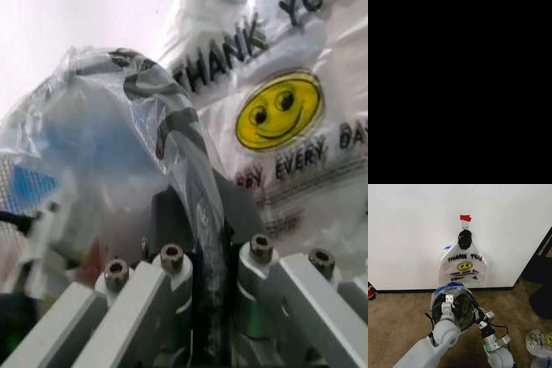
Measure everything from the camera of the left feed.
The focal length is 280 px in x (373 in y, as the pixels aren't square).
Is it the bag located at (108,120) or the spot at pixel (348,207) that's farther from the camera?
the spot at pixel (348,207)
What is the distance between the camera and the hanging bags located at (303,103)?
0.365 metres
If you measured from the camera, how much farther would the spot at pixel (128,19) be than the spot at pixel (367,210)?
0.105 metres
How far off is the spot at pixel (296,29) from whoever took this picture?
0.349 metres
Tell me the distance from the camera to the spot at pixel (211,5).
0.381 metres
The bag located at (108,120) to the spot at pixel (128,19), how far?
0.376 metres
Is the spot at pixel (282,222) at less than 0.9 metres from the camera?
yes
